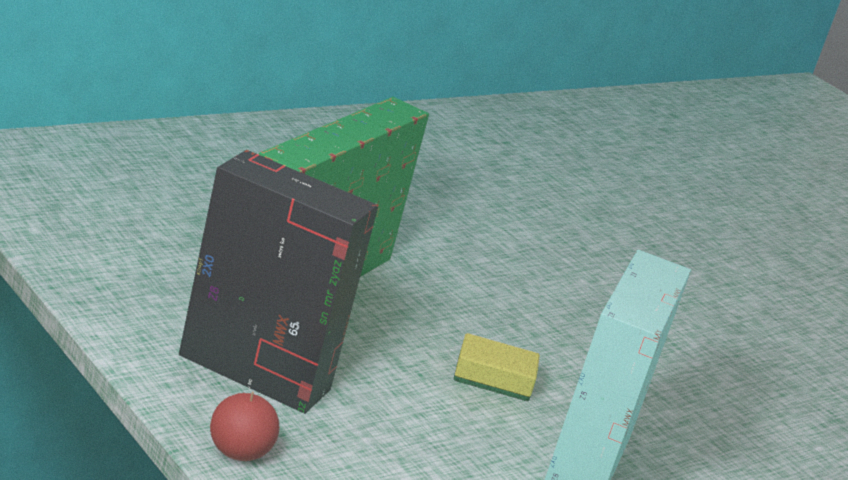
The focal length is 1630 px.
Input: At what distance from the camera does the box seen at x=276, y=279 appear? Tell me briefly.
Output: Depth: 1.66 m.
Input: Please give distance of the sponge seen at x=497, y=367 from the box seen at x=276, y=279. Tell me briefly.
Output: About 0.30 m.
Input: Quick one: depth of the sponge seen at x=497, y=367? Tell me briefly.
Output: Somewhere near 1.82 m.
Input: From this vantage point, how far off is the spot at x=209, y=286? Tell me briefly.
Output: Looks like 1.69 m.
